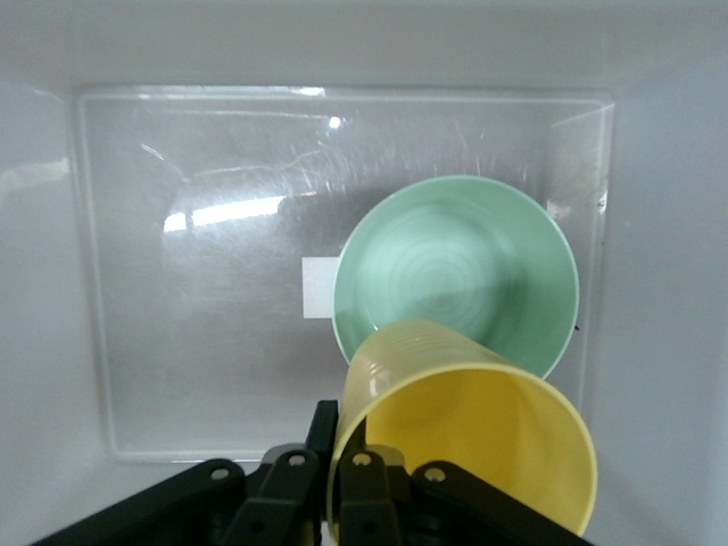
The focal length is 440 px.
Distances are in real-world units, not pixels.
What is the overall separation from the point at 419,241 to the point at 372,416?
0.101 metres

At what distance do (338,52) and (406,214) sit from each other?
0.300 feet

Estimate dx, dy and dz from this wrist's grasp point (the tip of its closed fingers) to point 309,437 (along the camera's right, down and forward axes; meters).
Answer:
(-0.007, -0.014, -0.030)

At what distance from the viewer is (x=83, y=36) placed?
0.180 m

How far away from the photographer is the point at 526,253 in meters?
0.244

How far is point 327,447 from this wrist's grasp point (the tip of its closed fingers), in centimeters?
3.7

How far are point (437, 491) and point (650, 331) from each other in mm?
182

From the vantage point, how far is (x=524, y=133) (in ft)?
0.808

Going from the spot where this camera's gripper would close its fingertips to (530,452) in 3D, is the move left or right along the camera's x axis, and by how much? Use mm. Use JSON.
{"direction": "right", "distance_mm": 71}

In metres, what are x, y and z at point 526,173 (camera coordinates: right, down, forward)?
(0.090, -0.059, 0.250)

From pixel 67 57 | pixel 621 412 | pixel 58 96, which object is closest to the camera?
pixel 67 57

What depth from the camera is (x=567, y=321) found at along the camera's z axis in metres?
0.227

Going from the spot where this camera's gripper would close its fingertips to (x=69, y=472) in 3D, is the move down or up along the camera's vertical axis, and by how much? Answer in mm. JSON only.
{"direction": "down", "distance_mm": 43}

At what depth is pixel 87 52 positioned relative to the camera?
19.5cm

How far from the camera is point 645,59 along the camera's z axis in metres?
0.201

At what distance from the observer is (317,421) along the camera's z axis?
0.144m

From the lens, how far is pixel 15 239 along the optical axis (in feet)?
0.653

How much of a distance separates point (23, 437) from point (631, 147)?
0.340 metres

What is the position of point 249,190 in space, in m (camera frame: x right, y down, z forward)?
(-0.065, -0.048, 0.244)

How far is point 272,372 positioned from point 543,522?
7.61 inches

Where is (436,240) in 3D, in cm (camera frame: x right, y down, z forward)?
(3.9, -2.1, 25.3)

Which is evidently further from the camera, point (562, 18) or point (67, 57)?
point (67, 57)

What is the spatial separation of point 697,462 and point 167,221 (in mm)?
289

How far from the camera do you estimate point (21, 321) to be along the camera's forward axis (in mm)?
203

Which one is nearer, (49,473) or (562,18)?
(562,18)

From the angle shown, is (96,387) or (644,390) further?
(96,387)

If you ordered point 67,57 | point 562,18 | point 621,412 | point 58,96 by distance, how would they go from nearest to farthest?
point 562,18
point 67,57
point 58,96
point 621,412
